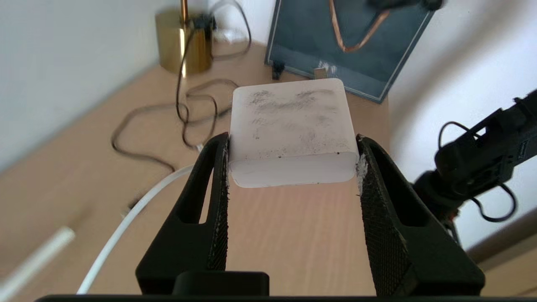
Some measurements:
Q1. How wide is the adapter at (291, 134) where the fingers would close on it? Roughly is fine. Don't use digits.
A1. six centimetres

